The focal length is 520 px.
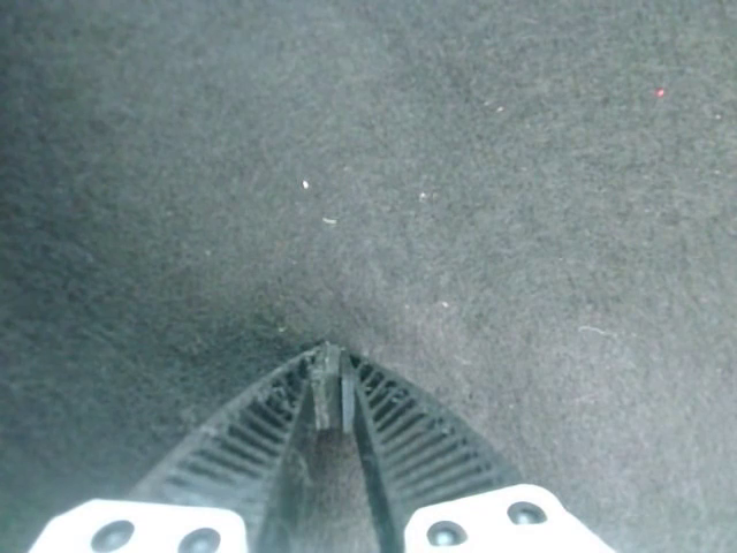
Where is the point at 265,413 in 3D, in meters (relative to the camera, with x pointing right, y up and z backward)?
(-0.023, -0.027, -0.103)

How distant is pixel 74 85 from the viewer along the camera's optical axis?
0.140 m

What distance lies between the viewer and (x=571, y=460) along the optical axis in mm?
160

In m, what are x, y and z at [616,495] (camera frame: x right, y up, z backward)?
(0.073, -0.068, -0.162)

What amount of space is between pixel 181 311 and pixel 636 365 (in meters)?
0.136

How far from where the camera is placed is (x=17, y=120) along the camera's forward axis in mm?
137

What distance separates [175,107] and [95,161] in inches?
1.03

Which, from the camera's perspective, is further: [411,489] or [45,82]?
[45,82]

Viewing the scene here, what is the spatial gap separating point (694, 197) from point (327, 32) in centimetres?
12.6

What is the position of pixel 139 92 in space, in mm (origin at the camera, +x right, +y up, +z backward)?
(-66, 50, -143)

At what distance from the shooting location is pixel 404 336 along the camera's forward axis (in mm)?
153

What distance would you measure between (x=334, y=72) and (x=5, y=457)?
0.129 meters

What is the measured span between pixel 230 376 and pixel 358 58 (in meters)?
0.096

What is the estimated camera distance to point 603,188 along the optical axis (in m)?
0.164

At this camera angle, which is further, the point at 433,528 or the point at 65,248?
the point at 65,248

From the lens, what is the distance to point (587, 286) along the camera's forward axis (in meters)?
0.163

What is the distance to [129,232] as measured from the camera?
139mm

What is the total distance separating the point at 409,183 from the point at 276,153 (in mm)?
39

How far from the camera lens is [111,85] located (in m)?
0.142

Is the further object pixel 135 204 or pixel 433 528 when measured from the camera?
pixel 135 204

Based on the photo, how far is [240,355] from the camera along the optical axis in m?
0.138
